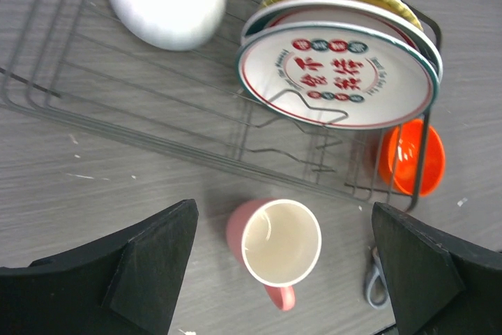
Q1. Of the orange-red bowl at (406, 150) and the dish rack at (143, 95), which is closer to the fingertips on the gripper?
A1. The dish rack

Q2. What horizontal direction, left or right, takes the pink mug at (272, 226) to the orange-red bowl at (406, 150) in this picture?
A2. Right

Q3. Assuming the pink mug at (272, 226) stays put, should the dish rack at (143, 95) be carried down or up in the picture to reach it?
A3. Down

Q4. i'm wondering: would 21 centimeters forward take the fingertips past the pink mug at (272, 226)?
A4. Yes

